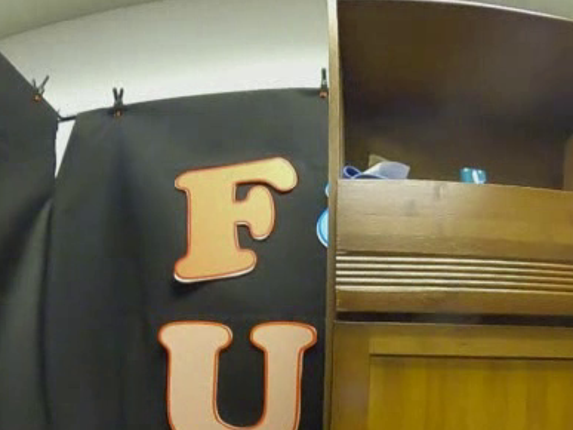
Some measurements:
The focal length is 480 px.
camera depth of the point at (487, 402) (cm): 36.8
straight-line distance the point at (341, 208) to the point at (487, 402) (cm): 25.4
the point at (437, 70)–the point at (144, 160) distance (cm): 74.5
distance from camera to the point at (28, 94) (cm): 109.7
